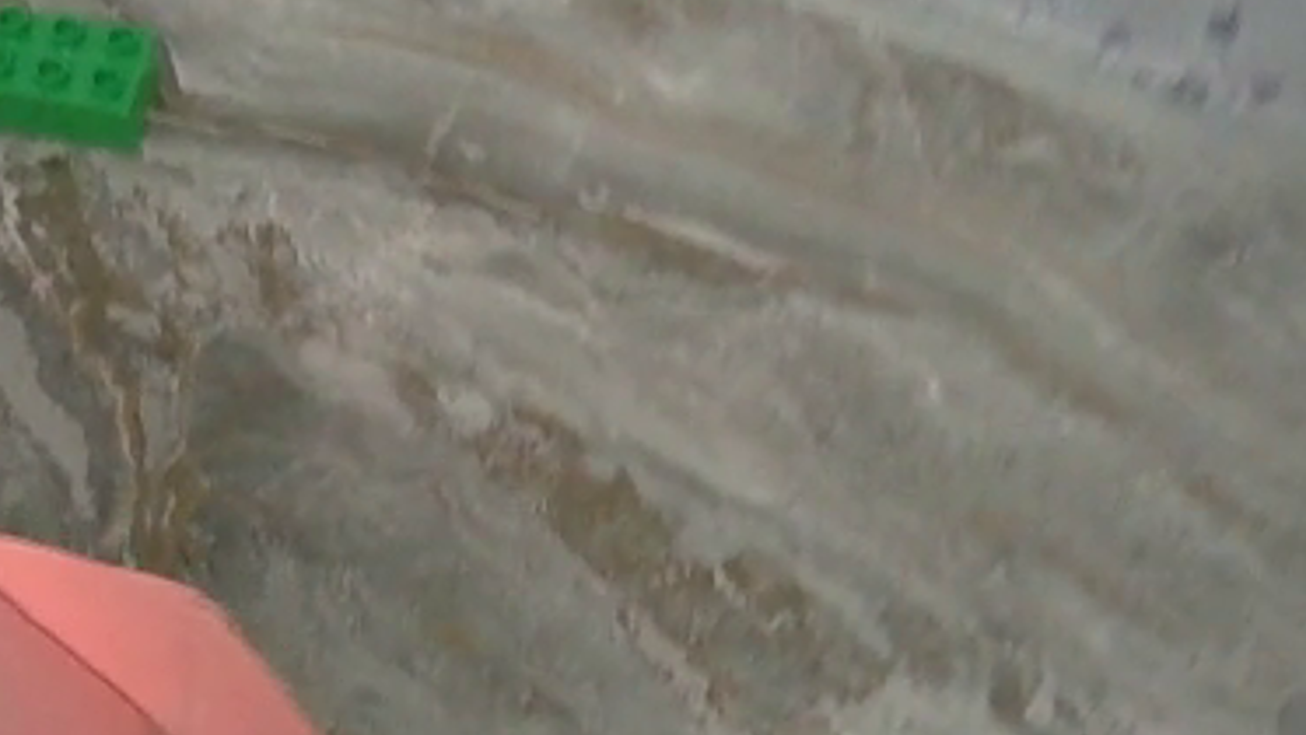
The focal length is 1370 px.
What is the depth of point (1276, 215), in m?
0.436
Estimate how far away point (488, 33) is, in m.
0.439
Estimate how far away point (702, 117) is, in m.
0.431
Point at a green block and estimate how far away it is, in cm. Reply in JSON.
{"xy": [50, 75], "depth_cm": 38.9}
